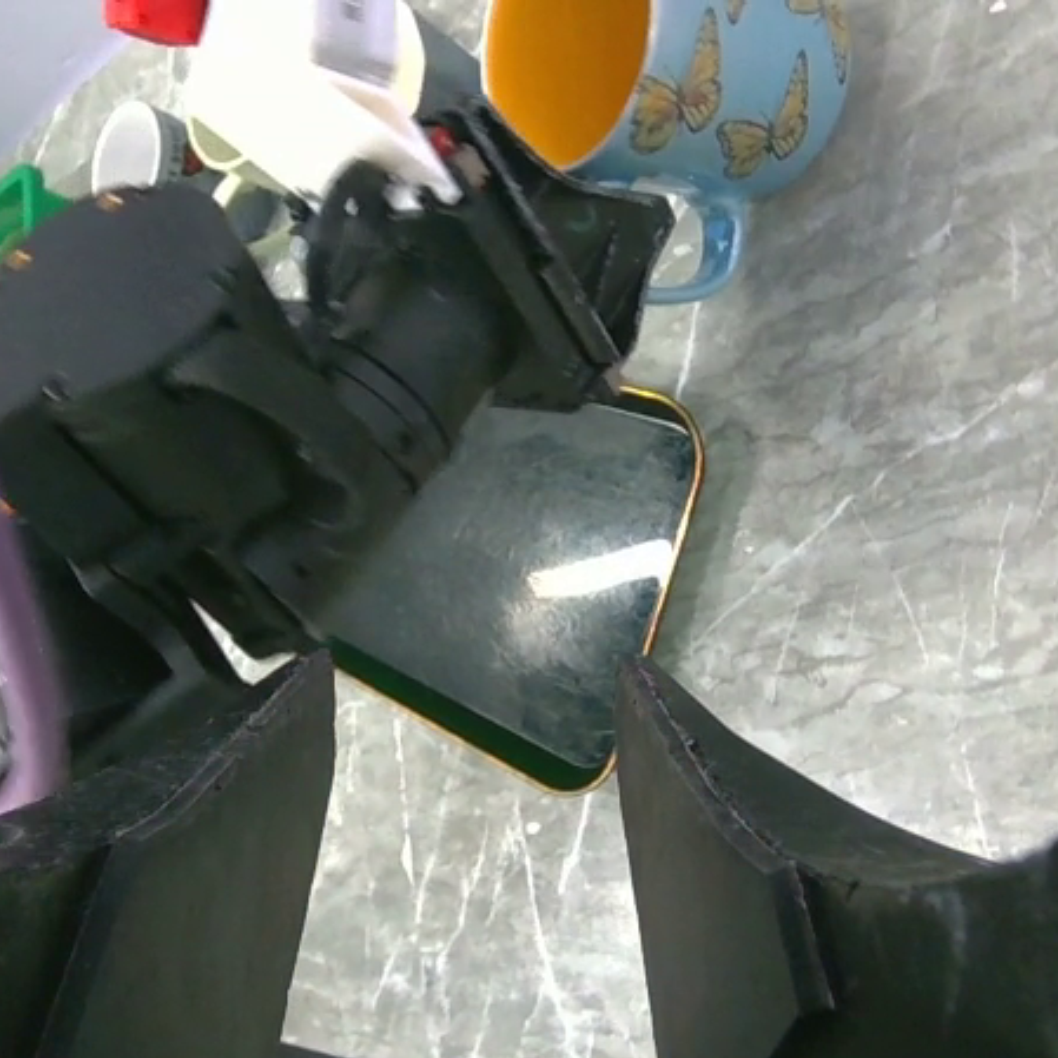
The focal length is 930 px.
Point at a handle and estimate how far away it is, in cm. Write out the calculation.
Location: (719, 213)
Edges: (680, 303), (734, 198)
Size in pixels = sqrt((734 - 680)**2 + (303 - 198)**2) = 118 px
Physical size ~ 4.6 cm
Depth = focal length * physical size / size in pixels = 930 * 4.6 / 118 = 36.3 cm
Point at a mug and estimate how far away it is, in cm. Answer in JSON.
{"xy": [710, 100], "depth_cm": 30.3}
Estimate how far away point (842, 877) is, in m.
0.06
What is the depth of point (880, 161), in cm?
35.8
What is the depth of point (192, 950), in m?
0.08
